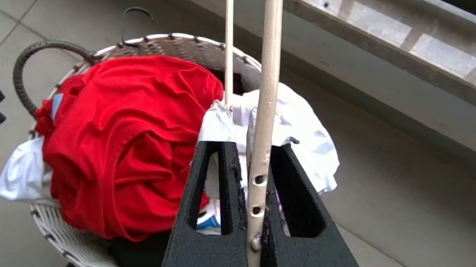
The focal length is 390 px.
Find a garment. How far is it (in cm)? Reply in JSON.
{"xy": [120, 133], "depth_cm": 43.1}
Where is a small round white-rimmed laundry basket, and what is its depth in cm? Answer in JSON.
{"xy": [83, 248], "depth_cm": 51.8}
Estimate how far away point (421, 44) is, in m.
0.547
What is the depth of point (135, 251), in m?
0.480
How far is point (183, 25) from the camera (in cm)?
92.9
